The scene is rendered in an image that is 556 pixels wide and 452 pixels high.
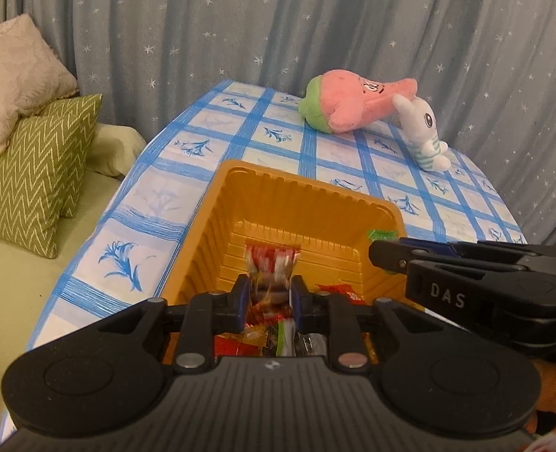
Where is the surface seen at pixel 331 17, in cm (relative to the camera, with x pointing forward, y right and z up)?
(57.5, 14.9, 55.3)

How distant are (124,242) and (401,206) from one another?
0.399 m

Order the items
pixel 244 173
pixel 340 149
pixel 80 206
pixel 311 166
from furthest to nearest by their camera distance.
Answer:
pixel 80 206 → pixel 340 149 → pixel 311 166 → pixel 244 173

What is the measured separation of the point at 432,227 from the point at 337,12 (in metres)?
0.604

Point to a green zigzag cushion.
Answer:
[31, 172]

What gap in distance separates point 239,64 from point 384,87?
41.2 cm

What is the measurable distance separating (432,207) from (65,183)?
33.63 inches

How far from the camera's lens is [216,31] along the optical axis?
611 mm

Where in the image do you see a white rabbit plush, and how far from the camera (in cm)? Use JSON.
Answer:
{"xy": [424, 135], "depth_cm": 47.2}

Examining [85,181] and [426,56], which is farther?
[85,181]

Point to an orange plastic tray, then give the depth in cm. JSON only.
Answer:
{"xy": [290, 181], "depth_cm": 29.9}

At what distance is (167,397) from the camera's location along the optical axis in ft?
0.155

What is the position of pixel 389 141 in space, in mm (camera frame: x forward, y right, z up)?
(608, 269, 201)

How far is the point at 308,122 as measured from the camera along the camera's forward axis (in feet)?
1.775

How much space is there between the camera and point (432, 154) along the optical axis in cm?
49.7

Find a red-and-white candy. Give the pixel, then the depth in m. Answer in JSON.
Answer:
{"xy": [270, 265], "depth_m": 0.157}

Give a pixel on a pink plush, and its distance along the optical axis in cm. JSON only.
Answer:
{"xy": [353, 101], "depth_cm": 46.8}

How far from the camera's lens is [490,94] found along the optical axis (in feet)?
2.015

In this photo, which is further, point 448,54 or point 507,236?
point 448,54

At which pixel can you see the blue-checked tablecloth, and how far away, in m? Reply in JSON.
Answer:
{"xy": [138, 216], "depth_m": 0.292}

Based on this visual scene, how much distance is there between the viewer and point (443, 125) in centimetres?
67.5

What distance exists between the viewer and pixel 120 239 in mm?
264

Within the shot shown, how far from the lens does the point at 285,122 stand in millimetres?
542
